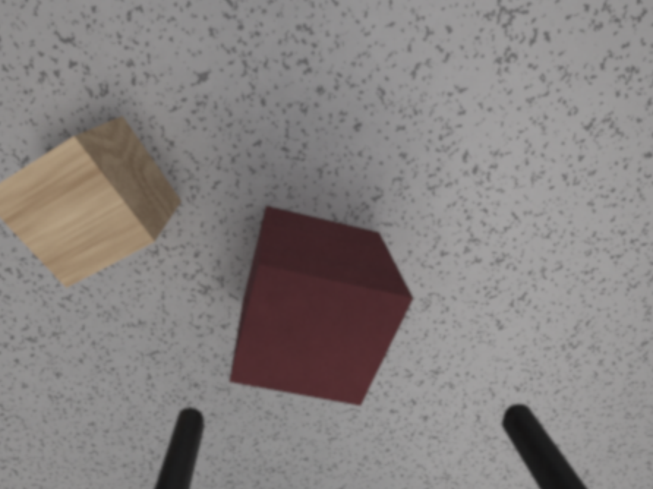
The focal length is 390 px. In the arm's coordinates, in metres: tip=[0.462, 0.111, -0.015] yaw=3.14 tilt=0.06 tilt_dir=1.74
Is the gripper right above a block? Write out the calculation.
Block: pixel (318, 308)
Spot straight below the gripper: (335, 328)
Gap right in the picture ≈ -0.006 m
Gap up in the picture ≈ 0.009 m
Picture right, in the arm's axes = (cos(yaw), sin(yaw)) = (cos(3.14), sin(3.14)) = (-1.000, 0.002)
Picture up, in the arm's axes = (-sin(yaw), cos(yaw)) = (-0.002, -1.000)
Move = gap right · picture right + gap up · picture up = -0.006 · (-1.000, 0.002) + 0.009 · (-0.002, -1.000) = (0.006, -0.009) m
New position = tip + move = (0.462, 0.111) + (0.006, -0.009) = (0.468, 0.102) m
Distance to move = √(0.006² + (-0.009)²) = 0.011 m
Lined up (within 0.02 m)? 0.011 < 0.02, so yes
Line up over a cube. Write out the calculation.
Cube: pixel (87, 201)
Spot straight below the gripper: (335, 328)
Gap right in the picture ≈ -0.081 m
Gap up in the picture ≈ 0.045 m
Picture right, in the arm's axes = (cos(yaw), sin(yaw)) = (cos(3.14), sin(3.14)) = (-1.000, 0.002)
Picture up, in the arm's axes = (-sin(yaw), cos(yaw)) = (-0.002, -1.000)
Move = gap right · picture right + gap up · picture up = -0.081 · (-1.000, 0.002) + 0.045 · (-0.002, -1.000) = (0.081, -0.045) m
New position = tip + move = (0.462, 0.111) + (0.081, -0.045) = (0.543, 0.066) m
Distance to move = √(0.081² + (-0.045)²) = 0.093 m
Lined up already (within 0.02 m)? 0.093 ≥ 0.02, so no
